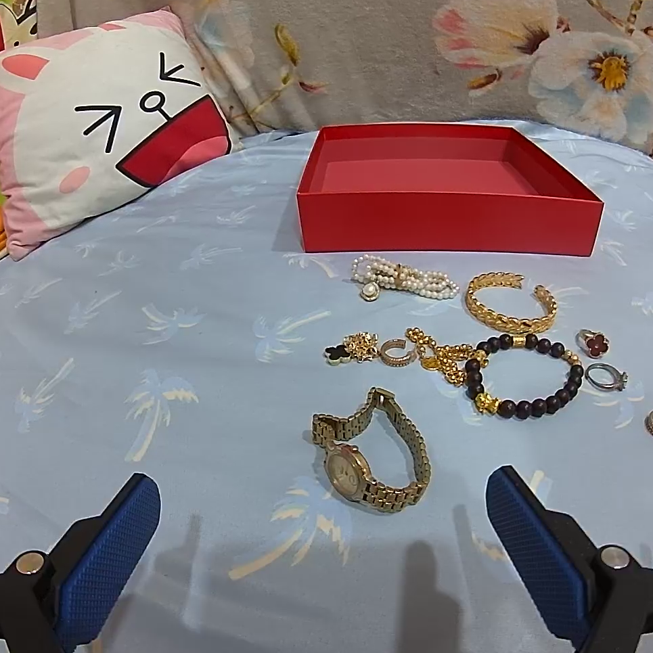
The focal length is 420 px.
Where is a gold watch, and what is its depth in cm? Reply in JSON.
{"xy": [347, 467], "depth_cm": 15.0}
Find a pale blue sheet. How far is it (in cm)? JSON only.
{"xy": [291, 639], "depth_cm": 11.4}
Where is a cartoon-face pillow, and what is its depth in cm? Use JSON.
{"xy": [91, 116], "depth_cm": 40.1}
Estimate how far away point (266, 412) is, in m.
0.193
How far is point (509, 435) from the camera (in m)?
0.169
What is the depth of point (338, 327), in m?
0.239
